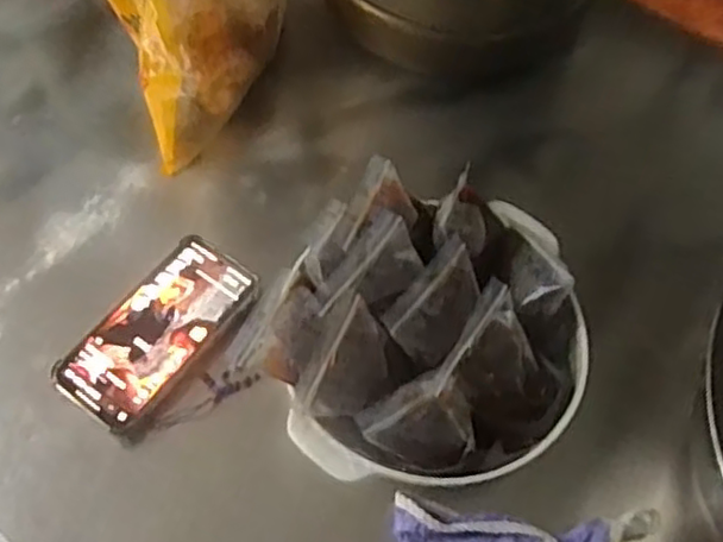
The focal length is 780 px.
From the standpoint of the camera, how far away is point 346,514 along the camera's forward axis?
543mm

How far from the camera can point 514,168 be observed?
0.713 metres

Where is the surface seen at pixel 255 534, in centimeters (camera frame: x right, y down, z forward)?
(-7.4, 18.3, 53.8)

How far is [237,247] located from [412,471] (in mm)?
230

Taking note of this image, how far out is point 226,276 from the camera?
1.988 ft

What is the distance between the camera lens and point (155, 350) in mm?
570

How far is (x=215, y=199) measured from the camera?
0.656 metres

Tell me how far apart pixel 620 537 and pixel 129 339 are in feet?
1.209

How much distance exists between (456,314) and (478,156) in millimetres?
195

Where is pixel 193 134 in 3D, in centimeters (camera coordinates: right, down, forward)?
(-14.4, -11.7, 66.0)

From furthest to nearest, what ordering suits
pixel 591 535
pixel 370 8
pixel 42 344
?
pixel 370 8 > pixel 42 344 > pixel 591 535

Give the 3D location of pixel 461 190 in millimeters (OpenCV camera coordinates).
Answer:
(77, -62, 604)

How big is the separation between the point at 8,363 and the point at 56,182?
0.556 ft

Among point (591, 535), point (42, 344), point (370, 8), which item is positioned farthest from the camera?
point (370, 8)

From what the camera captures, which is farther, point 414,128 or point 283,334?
point 414,128

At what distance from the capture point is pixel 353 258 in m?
0.544

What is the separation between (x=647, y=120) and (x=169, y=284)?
0.574 metres

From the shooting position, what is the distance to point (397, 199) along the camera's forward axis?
1.927 feet

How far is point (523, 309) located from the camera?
0.563 meters

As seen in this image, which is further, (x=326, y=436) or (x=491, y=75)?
(x=491, y=75)

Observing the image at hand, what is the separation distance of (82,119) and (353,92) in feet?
0.853

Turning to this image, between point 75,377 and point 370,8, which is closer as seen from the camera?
point 75,377

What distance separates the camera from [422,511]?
0.518 m
